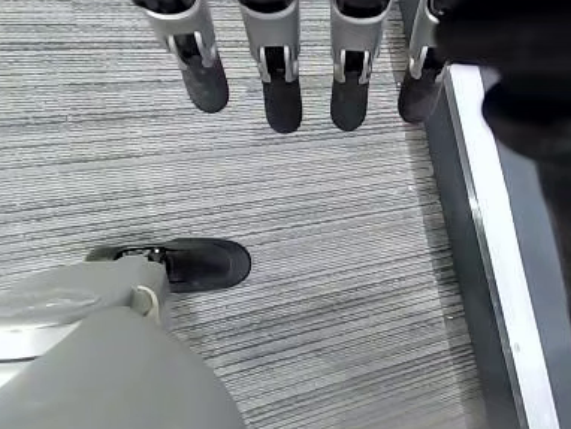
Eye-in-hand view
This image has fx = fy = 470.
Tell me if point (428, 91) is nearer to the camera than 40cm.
Yes.
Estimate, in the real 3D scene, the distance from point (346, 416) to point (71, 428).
~53.4cm.
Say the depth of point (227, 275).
~56.5cm.
